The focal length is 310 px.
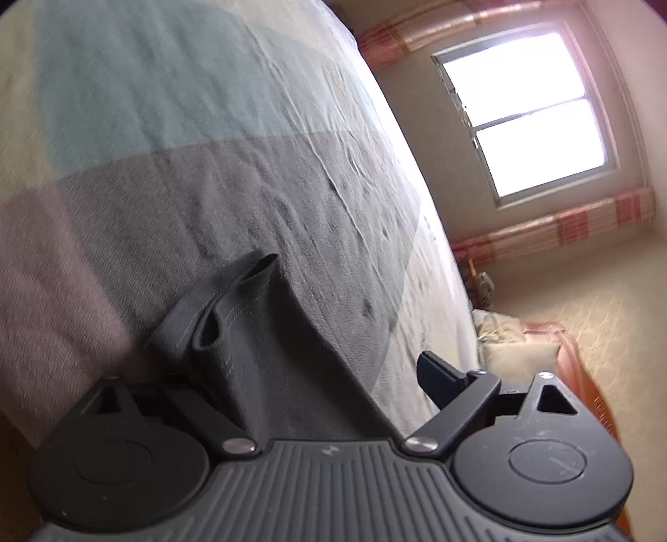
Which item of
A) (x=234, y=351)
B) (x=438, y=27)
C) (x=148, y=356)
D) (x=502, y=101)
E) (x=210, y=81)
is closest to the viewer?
(x=148, y=356)

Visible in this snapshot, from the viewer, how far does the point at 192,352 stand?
0.333 feet

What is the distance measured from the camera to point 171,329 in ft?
0.329

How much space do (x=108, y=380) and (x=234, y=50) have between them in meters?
0.252

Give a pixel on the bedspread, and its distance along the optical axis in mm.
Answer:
[175,124], 131 mm

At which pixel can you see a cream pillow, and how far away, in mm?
(517,346), 1265 mm

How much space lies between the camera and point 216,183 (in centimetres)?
15.1

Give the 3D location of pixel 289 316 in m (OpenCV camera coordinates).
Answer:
(-0.022, 0.018, 0.164)

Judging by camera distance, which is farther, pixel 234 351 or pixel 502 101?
pixel 502 101

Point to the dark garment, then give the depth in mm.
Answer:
(234, 316), 131 mm

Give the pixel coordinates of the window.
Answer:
(530, 112)

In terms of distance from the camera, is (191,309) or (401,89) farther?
(401,89)

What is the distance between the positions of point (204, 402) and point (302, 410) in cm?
8.1

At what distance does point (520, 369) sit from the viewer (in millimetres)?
1137

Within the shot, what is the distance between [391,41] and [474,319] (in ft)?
6.564

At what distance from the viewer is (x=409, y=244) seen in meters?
0.509

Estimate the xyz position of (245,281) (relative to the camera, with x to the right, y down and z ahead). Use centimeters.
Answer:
(-4.0, 0.0, 14.3)

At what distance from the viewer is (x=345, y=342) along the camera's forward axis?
0.725 ft

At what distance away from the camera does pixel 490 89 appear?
1924 mm

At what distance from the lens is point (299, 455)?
0.187ft

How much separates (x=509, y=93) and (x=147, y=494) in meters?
2.855
